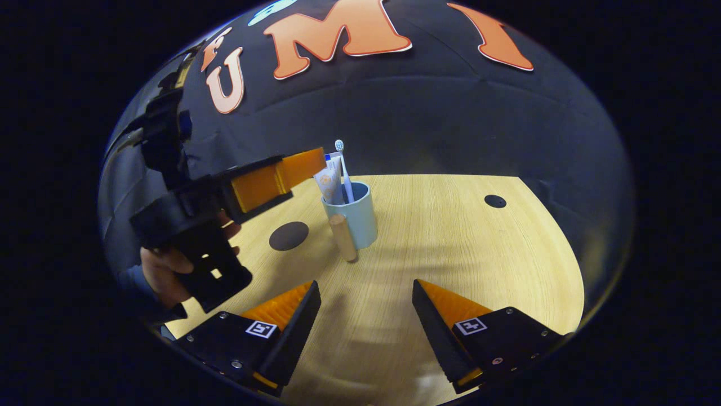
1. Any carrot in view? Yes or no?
No
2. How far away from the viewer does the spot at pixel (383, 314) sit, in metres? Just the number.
0.192
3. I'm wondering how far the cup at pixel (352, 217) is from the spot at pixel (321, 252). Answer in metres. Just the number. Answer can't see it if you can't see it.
0.098
